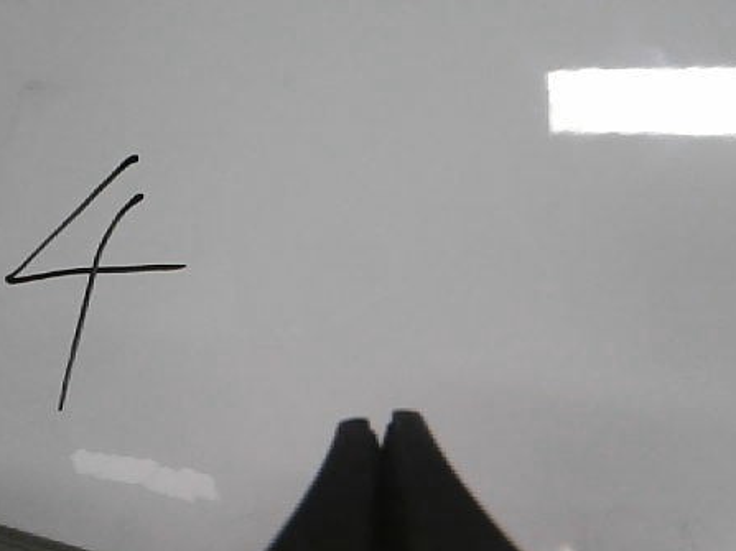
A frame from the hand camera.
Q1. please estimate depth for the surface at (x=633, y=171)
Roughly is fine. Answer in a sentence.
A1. The z-distance from the camera to the surface at (x=633, y=171) is 11 inches.

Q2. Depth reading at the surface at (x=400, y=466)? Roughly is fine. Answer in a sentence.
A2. In camera coordinates, the surface at (x=400, y=466) has a depth of 4 inches.

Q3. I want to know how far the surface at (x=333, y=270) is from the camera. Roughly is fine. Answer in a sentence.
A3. The estimated depth of the surface at (x=333, y=270) from the camera is 12 inches.

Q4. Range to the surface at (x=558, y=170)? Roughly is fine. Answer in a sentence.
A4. The camera depth at the surface at (x=558, y=170) is 12 inches.

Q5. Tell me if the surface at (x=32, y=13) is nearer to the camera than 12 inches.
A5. no

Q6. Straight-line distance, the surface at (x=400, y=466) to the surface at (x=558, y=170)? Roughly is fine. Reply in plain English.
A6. Straight-line distance, the surface at (x=400, y=466) to the surface at (x=558, y=170): 9 inches.

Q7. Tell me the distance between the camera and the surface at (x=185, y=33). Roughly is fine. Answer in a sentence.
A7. The camera depth at the surface at (x=185, y=33) is 15 inches.

